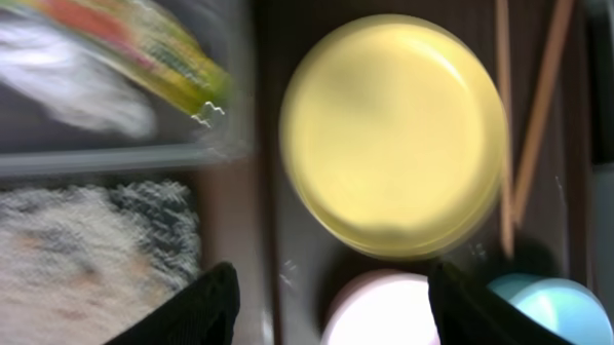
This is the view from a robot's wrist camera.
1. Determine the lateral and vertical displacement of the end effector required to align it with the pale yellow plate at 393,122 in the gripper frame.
right: 5.3cm, down: 2.2cm
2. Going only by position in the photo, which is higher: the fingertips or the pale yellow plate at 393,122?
the pale yellow plate at 393,122
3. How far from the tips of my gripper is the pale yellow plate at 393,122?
20.3cm
